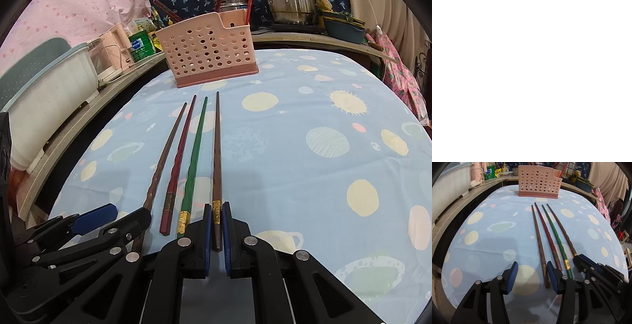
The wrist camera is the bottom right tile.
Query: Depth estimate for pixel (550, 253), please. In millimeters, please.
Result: 142 millimeters
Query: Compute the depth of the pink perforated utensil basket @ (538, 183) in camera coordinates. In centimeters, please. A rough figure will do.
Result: 24 centimeters
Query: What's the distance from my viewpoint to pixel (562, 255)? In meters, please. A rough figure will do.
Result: 0.14 meters
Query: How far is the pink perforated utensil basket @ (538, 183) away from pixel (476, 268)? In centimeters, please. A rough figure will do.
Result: 35 centimeters
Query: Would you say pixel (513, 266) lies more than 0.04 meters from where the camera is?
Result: yes
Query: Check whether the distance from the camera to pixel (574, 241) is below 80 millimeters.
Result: no
